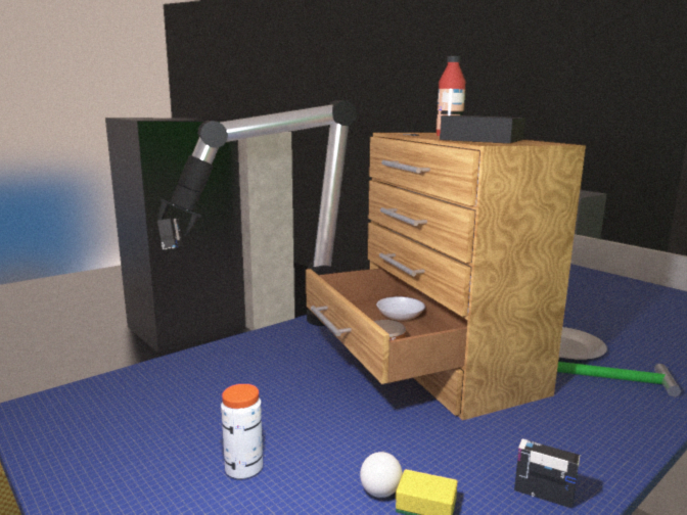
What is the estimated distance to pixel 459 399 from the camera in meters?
1.053

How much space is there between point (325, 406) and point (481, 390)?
31.8cm

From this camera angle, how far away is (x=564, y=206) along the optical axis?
40.11 inches

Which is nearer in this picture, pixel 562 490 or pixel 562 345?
pixel 562 490

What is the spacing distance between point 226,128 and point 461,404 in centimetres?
84.5

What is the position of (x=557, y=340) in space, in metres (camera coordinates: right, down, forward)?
(0.452, 0.176, 1.105)

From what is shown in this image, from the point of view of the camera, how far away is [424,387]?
1165mm

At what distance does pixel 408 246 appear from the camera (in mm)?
1174

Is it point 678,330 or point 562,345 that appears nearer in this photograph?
point 562,345

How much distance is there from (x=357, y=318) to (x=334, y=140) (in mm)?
561

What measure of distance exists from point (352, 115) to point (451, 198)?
0.505 meters

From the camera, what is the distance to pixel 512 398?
1.096 meters

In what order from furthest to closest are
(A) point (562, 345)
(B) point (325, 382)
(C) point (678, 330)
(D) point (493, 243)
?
(C) point (678, 330) → (A) point (562, 345) → (B) point (325, 382) → (D) point (493, 243)

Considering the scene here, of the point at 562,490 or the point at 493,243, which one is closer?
the point at 562,490

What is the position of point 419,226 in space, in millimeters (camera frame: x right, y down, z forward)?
(160, -65, 1119)

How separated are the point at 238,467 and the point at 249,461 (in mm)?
20

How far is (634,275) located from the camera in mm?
1955

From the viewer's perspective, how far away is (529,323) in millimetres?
1060

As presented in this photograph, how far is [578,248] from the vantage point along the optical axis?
2.114m

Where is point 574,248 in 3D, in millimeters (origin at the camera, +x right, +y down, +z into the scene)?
(938, -35, 2128)

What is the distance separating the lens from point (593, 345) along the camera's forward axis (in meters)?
1.365

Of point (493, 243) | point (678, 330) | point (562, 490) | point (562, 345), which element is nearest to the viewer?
point (562, 490)

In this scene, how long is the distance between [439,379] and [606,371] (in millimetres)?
425
